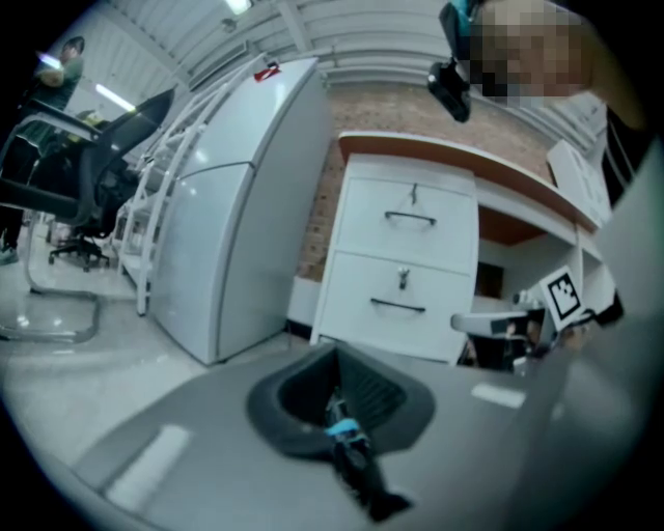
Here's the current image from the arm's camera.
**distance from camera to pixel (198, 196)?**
42.5 centimeters.

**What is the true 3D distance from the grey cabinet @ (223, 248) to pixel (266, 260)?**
22.4 centimeters.

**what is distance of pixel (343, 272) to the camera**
33.3 centimeters.

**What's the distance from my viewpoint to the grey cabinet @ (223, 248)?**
38.5 centimeters.

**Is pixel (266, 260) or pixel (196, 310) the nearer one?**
Pixel (196, 310).

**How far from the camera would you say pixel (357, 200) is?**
34.5 centimeters.

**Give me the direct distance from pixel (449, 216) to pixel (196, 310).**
71.9 centimeters.

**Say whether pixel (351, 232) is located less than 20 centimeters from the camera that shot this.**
No.

